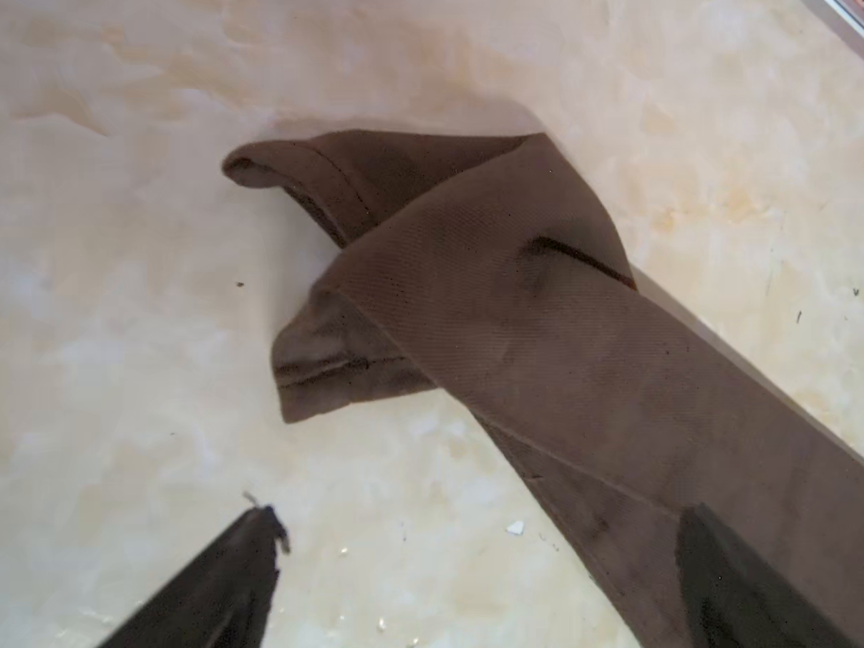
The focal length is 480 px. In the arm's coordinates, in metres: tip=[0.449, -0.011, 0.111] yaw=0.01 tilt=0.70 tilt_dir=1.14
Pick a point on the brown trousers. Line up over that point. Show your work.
Brown trousers: pixel (474, 294)
Going straight down, the gripper lands at: (389, 440)
Offset right in the picture ≈ 0.023 m
Offset up in the picture ≈ 0.051 m
Picture right, in the arm's axes = (cos(yaw), sin(yaw)) = (cos(0.01), sin(0.01)) = (1.000, 0.010)
Picture up, in the arm's axes = (-sin(yaw), cos(yaw)) = (-0.010, 1.000)
Move = offset right × picture right + offset up × picture up = 0.023 × (1.000, 0.010) + 0.051 × (-0.010, 1.000) = (0.022, 0.051) m
Goal = tip + move = (0.449, -0.011) + (0.022, 0.051) = (0.471, 0.040) m
Length of the move = √(0.022² + 0.051²) = 0.056 m
Lined up already (within 0.02 m)? 0.056 ≥ 0.02, so no
